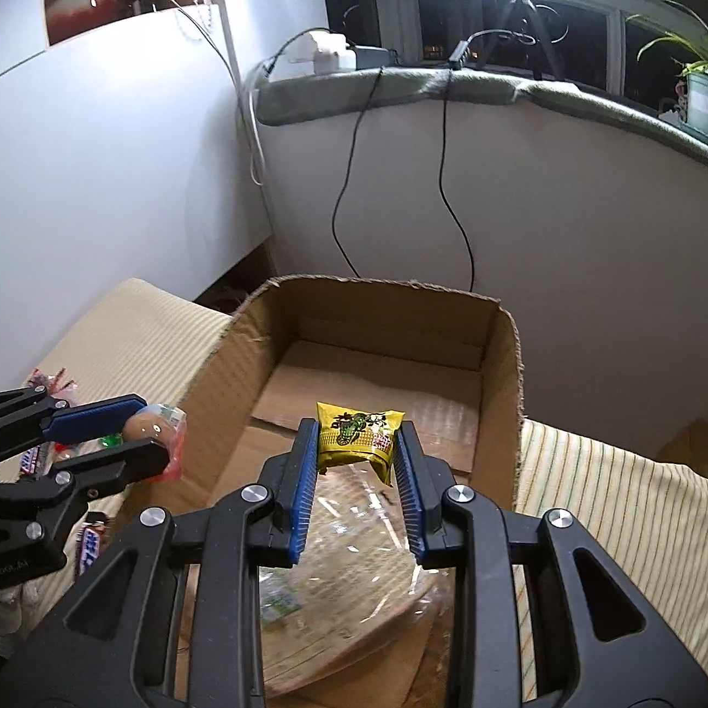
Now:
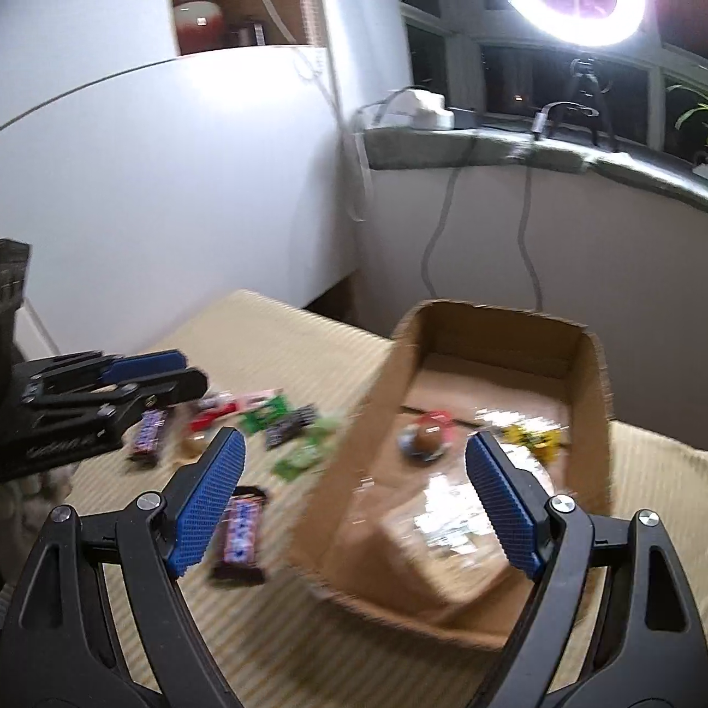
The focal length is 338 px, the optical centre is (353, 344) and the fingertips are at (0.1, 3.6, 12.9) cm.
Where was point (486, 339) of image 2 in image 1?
[361, 322]
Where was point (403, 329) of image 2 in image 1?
[233, 322]
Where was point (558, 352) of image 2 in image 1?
[466, 335]
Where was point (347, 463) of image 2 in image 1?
[175, 491]
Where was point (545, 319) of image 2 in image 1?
[442, 293]
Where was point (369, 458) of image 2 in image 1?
[208, 485]
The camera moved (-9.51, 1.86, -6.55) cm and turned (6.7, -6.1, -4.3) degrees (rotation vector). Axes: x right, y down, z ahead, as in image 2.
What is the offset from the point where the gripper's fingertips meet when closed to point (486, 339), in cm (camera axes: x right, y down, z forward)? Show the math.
Same point in image 1: (361, 322)
Lens distortion: too large to triangulate
Estimated depth ≈ 30.6 cm
Right of the camera ≈ 12.8 cm
Down from the camera ≈ -0.5 cm
Offset = (right, down, depth) - fingertips = (12.8, -0.5, 30.6) - (0.1, 3.6, 12.9) = (12.7, -4.1, 17.7) cm
Is that point where the fingertips would close? no
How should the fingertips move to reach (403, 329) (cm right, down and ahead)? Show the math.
Same point in image 1: (233, 322)
Lens distortion: small
With the camera's turn undone = (233, 322) rotated by (-6.7, 6.1, 4.3) degrees = (273, 354)
Disparity in x = 273 - 403 = -130 px
Pixels from centre = 273 - 353 = -80 px
Depth = (focal length · move right - pixels from centre · move ahead) / disparity = (338 · (-9.51) - (-80) · (-6.55)) / (-130) = (-3214.38 - 524) / (-130) = -3738.38 / (-130) = 28.8 cm
Right of the camera = (x - centre x) · depth / focal length = (403 - 353) · 28.8 / 338 = 4.3 cm
Down from the camera = (y - centre y) · depth / focal length = (329 - 344) · 28.8 / 338 = -1.3 cm
Offset = (right, down, depth) - fingertips = (4.3, -1.3, 28.8) - (0.1, 3.6, 12.9) = (4.2, -4.9, 15.9) cm
Is that point where the fingertips would close? no
